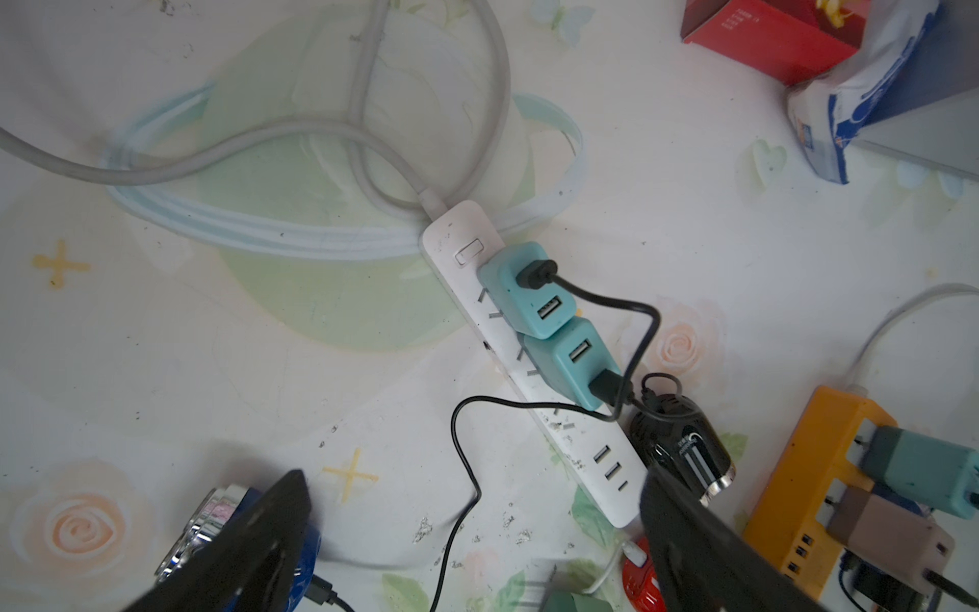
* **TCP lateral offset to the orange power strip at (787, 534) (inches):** 9.3 to the right
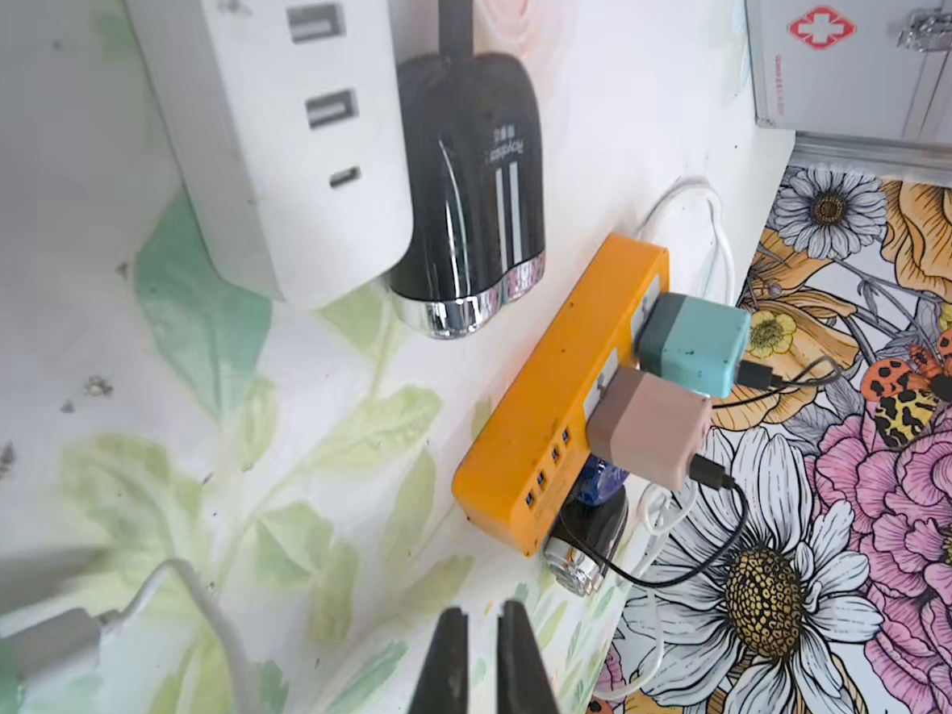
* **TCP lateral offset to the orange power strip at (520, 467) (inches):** 0.6 to the right
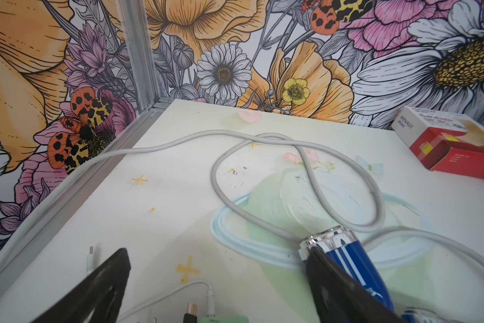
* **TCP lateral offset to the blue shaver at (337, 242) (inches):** 4.1 to the right
